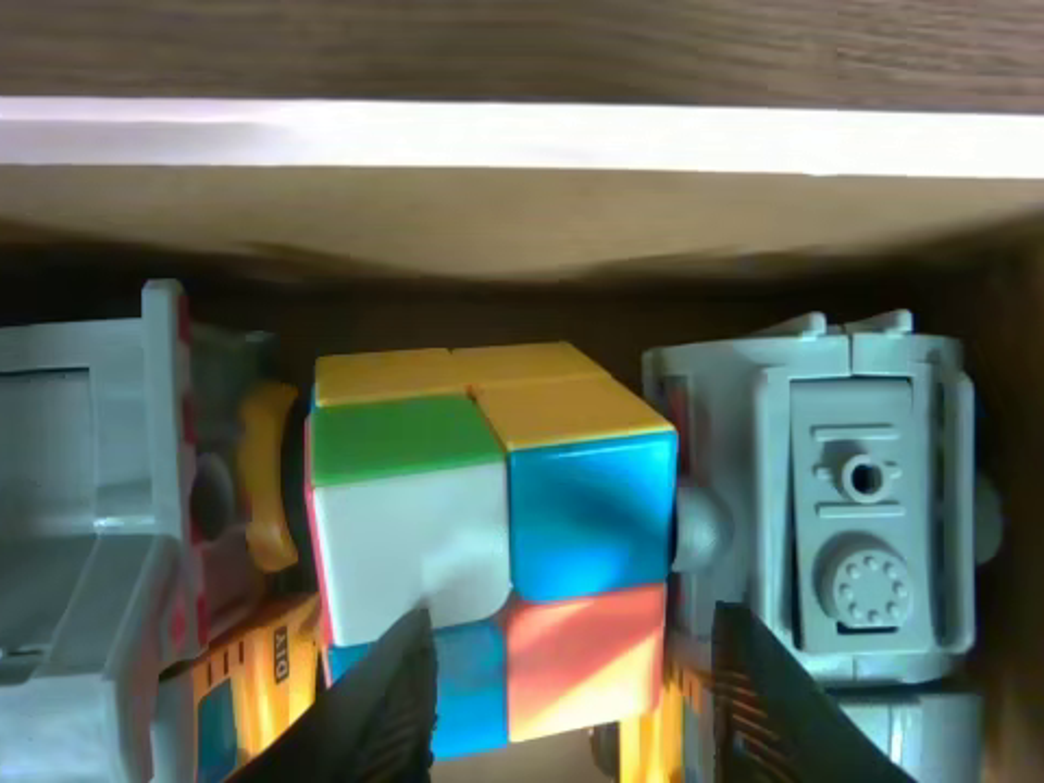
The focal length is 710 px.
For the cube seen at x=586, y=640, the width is 0.024 m.
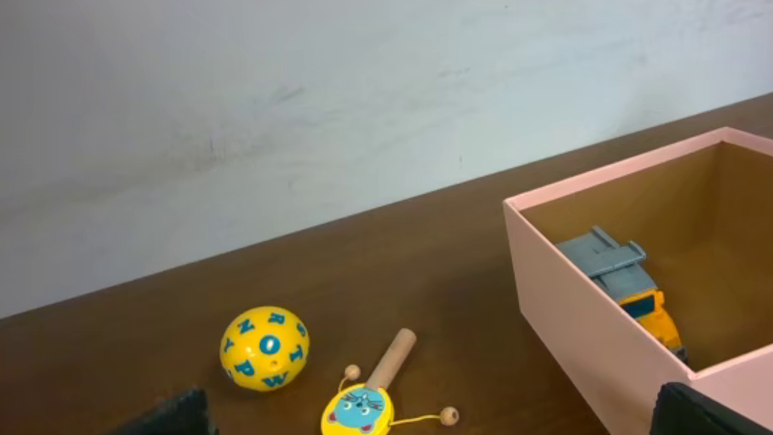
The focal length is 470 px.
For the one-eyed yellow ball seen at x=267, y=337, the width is 0.062 m.
